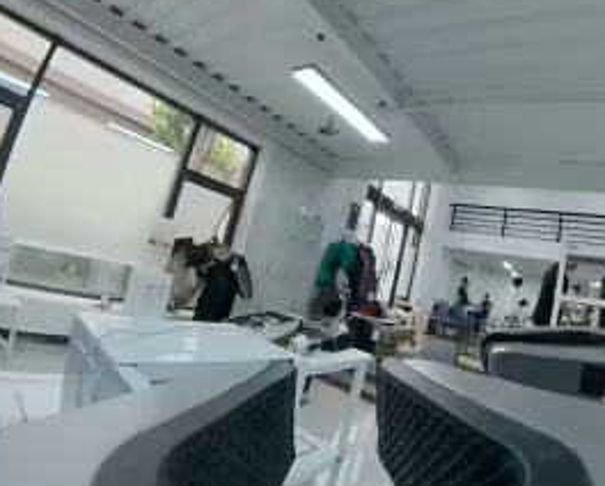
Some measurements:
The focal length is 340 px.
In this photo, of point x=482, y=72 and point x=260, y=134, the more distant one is point x=260, y=134.
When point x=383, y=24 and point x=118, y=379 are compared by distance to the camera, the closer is point x=118, y=379.
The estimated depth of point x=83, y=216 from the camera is 310 centimetres.
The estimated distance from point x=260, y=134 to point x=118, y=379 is 401 centimetres.
